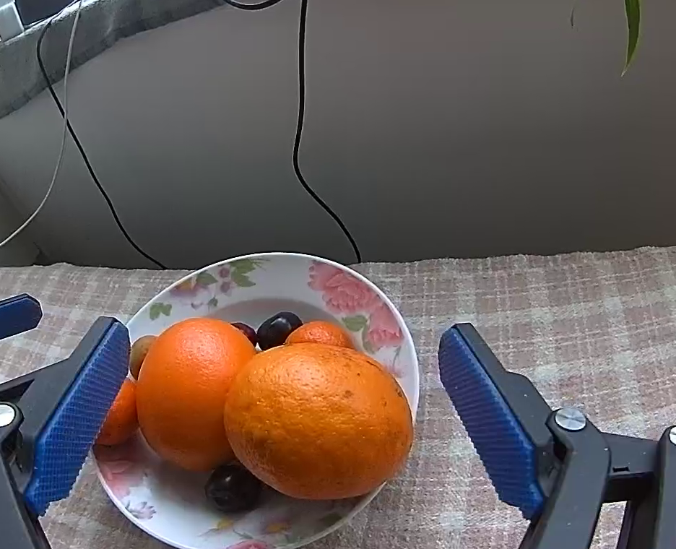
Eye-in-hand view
(1) Say the depth of pixel column 629, row 238. Write numbers in words.
Solution: Forty-one centimetres
(2) Say the depth of pixel column 513, row 247. Write numbers in words.
Solution: Forty-four centimetres
(3) Say the depth of pixel column 652, row 157. Write numbers in words.
Solution: Thirty-four centimetres
(4) Say the depth of pixel column 411, row 266. Write numbers in words.
Solution: Thirty centimetres
(5) Say the depth of pixel column 56, row 317. Write numbers in words.
Solution: Thirty-two centimetres
(6) Say the depth of pixel column 557, row 55. Write numbers in words.
Solution: Twenty-nine centimetres
